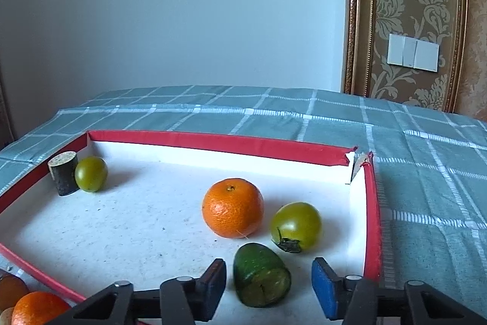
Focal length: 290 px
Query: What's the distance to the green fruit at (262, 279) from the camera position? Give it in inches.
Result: Approximately 5.6 inches.
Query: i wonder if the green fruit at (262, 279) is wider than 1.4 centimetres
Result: yes
